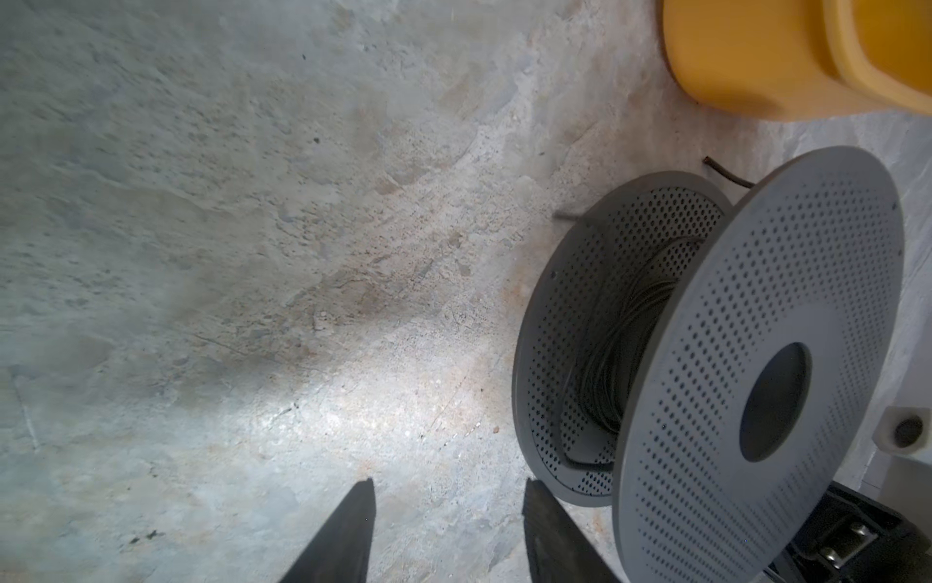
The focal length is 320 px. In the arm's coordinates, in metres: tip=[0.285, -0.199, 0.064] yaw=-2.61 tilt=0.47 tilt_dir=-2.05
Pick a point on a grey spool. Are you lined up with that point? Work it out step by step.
Grey spool: pixel (788, 290)
Going straight down, the gripper lands at: (394, 404)
Error right in the image ≈ 0.141 m
Error up in the image ≈ 0.050 m
Image right, in the arm's axes = (cos(yaw), sin(yaw)) = (cos(-2.61), sin(-2.61)) = (-0.862, -0.507)
Image up, in the arm's axes = (-sin(yaw), cos(yaw)) = (0.507, -0.862)
Move = error right * image right + error up * image up = 0.141 * (-0.862, -0.507) + 0.050 * (0.507, -0.862) = (-0.096, -0.115) m
Target = tip + move = (0.285, -0.199) + (-0.096, -0.115) = (0.189, -0.314) m
Distance to move = sqrt((-0.096)^2 + (-0.115)^2) = 0.150 m
Lined up (within 0.02 m)? 0.150 >= 0.02, so no
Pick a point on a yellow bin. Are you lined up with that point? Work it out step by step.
Yellow bin: pixel (772, 59)
Going straight down, the gripper lands at: (394, 404)
Error right in the image ≈ 0.138 m
Error up in the image ≈ 0.131 m
Image right, in the arm's axes = (cos(yaw), sin(yaw)) = (cos(-2.61), sin(-2.61)) = (-0.862, -0.507)
Image up, in the arm's axes = (-sin(yaw), cos(yaw)) = (0.507, -0.862)
Move = error right * image right + error up * image up = 0.138 * (-0.862, -0.507) + 0.131 * (0.507, -0.862) = (-0.053, -0.183) m
Target = tip + move = (0.285, -0.199) + (-0.053, -0.183) = (0.232, -0.382) m
Distance to move = sqrt((-0.053)^2 + (-0.183)^2) = 0.191 m
Lined up (within 0.02 m)? 0.191 >= 0.02, so no
